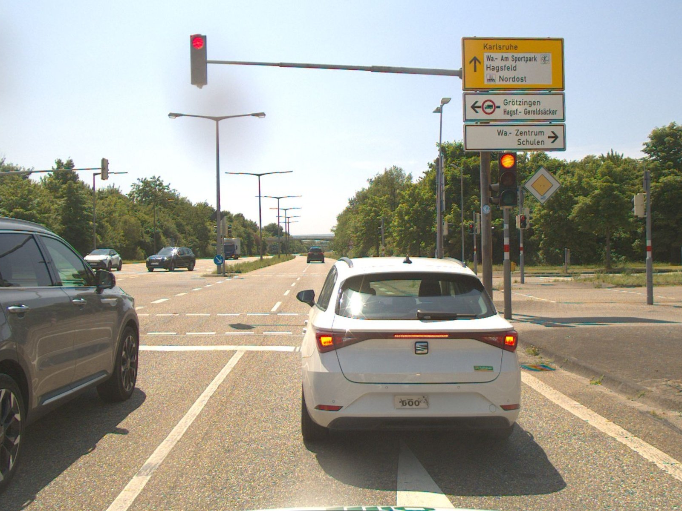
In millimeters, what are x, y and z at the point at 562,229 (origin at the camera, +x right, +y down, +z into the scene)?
(17950, -2030, 55715)

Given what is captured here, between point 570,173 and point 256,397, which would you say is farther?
point 570,173

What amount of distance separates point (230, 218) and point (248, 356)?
30972mm

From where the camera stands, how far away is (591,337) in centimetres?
1079

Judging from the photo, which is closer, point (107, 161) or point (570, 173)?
point (107, 161)

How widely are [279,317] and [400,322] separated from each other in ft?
36.0

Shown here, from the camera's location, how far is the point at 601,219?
4602cm

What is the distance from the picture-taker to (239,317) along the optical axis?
15598 mm

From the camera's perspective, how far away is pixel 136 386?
284 inches

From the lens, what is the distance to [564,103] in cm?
1708

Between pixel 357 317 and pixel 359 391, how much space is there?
516 millimetres

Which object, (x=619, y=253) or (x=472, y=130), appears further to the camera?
(x=619, y=253)

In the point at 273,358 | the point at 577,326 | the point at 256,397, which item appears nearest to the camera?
the point at 256,397

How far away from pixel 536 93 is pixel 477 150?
204 cm

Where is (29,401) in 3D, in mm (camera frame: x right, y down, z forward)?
(-2087, 935, 4620)

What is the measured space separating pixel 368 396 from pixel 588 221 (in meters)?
45.8

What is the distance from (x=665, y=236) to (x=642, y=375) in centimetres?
5267

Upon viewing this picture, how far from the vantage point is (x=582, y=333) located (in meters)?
11.5

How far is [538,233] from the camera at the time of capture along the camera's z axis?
57329 mm

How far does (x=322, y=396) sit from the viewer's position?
4.95 m

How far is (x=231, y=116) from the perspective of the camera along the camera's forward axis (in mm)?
40104

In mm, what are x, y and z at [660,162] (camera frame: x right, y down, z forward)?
(26194, -7249, 56276)

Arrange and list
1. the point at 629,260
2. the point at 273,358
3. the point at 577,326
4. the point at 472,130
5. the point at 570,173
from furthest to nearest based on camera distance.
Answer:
the point at 570,173
the point at 629,260
the point at 472,130
the point at 577,326
the point at 273,358
